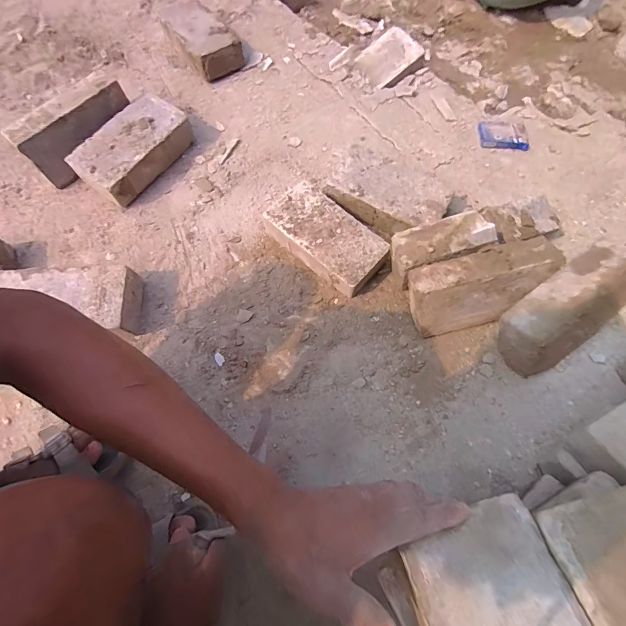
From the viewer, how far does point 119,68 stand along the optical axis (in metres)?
0.81

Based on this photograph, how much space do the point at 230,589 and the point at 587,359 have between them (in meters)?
0.57

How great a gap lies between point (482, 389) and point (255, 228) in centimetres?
47.7

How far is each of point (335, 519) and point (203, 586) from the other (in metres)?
0.21

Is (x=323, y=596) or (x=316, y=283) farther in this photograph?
(x=316, y=283)

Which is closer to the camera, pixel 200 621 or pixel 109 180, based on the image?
pixel 200 621

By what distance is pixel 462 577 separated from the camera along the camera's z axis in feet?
0.84

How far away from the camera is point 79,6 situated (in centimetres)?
90.3

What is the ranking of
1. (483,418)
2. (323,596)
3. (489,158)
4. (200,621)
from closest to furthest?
1. (323,596)
2. (200,621)
3. (483,418)
4. (489,158)

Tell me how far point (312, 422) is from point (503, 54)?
3.328ft

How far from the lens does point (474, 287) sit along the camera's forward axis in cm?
51.5

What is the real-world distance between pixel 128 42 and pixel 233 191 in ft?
1.63

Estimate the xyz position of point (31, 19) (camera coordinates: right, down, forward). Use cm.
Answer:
(-68.9, -71.7, 87.2)

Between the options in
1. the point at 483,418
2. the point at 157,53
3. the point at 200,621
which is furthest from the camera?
the point at 157,53

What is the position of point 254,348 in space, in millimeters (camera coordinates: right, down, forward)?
(-98, 59, 601)

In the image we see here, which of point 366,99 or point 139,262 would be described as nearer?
point 139,262

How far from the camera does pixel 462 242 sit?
53.6cm

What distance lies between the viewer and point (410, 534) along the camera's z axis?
0.26 meters

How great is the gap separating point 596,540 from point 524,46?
111.2 centimetres

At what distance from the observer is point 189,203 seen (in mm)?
687

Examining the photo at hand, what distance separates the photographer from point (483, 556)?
0.26 metres

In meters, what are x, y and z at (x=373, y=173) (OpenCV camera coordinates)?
(0.108, -0.252, 0.642)

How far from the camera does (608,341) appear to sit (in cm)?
52.3
